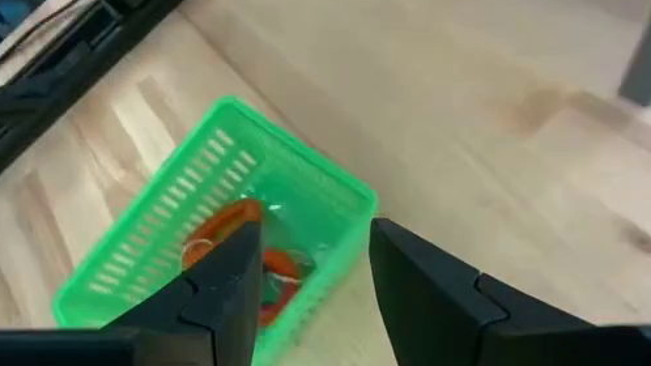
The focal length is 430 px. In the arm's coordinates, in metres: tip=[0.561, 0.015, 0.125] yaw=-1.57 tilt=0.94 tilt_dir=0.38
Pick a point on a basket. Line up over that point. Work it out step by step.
Basket: at (179, 195)
Where the gripper would land: (421, 317)
Error right in the picture ≈ -0.118 m
Error up in the picture ≈ 0.070 m
Picture right, in the arm's axes = (cos(yaw), sin(yaw)) = (cos(-1.57), sin(-1.57)) = (0.001, -1.000)
Picture up, in the arm's axes = (-sin(yaw), cos(yaw)) = (1.000, 0.001)
Move = error right * picture right + error up * picture up = -0.118 * (0.001, -1.000) + 0.070 * (1.000, 0.001) = (0.070, 0.118) m
Goal = tip + move = (0.561, 0.015) + (0.070, 0.118) = (0.631, 0.133) m
Length of the move = sqrt(0.070^2 + 0.118^2) = 0.137 m
Lined up to begin with (within 0.02 m)? 0.137 >= 0.02, so no
